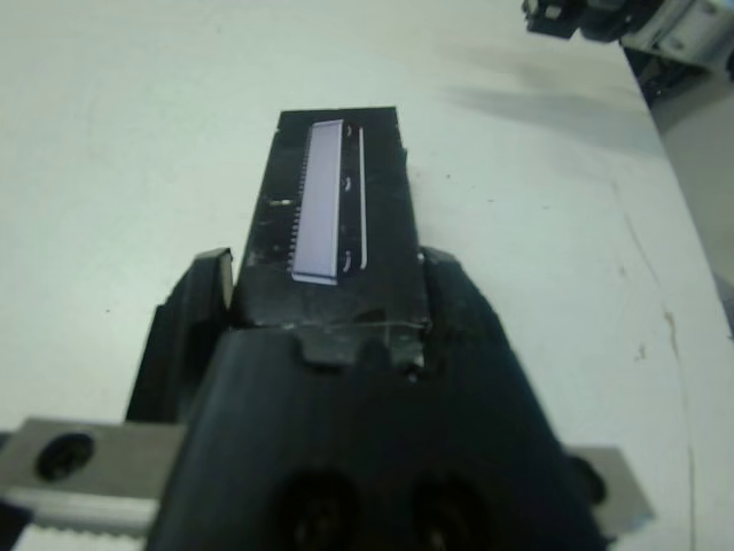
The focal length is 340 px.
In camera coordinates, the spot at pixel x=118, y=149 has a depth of 22 centimeters.
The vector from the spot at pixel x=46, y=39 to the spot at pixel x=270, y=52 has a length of 19 centimeters.
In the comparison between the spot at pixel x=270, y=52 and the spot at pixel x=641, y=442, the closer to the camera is the spot at pixel x=641, y=442.
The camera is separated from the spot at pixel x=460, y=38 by 35 centimeters.
